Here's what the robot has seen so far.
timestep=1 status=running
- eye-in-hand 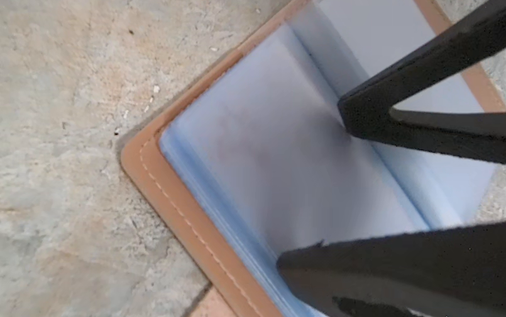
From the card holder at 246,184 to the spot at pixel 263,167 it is 0.3 inches.
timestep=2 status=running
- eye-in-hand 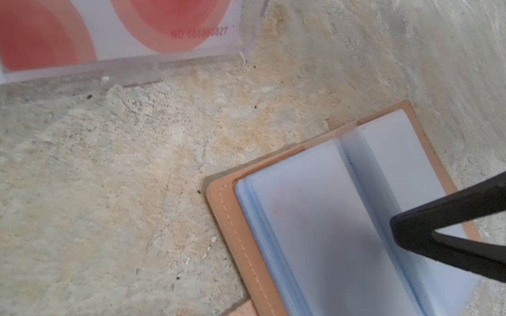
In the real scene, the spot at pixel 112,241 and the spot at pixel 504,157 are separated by 12.5 inches, point to point.
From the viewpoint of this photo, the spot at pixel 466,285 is 7.1 inches away.
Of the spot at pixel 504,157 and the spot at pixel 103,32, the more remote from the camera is the spot at pixel 504,157.
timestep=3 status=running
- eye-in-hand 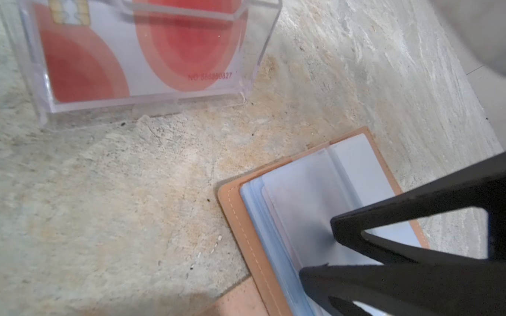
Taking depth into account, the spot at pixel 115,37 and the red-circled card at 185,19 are 1.2 inches apart.
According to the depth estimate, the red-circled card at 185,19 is 4.1 inches from the camera.
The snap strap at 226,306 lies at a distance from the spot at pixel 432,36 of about 21.5 inches.
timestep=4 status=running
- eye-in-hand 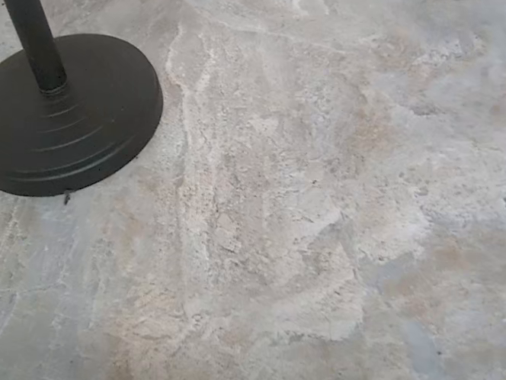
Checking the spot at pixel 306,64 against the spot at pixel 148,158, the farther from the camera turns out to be the spot at pixel 306,64.
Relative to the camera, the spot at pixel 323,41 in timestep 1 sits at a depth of 6.3 inches.
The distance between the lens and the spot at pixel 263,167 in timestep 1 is 5.0 inches.
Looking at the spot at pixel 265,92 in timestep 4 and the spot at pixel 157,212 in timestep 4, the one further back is the spot at pixel 265,92 in timestep 4.
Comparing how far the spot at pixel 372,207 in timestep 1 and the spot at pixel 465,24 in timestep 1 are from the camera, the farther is the spot at pixel 372,207 in timestep 1.
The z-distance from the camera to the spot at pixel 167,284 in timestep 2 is 3.6 inches.
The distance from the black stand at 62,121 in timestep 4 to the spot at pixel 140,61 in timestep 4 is 2.3 inches.
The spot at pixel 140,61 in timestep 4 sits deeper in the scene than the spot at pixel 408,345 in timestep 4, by 3.7 inches.
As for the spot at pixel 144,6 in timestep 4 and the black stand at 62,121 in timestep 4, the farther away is the spot at pixel 144,6 in timestep 4.
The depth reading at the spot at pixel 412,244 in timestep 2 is 5.7 inches.
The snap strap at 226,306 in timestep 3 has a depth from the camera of 3.7 inches.
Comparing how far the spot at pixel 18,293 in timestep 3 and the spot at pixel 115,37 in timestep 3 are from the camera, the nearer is the spot at pixel 18,293 in timestep 3.
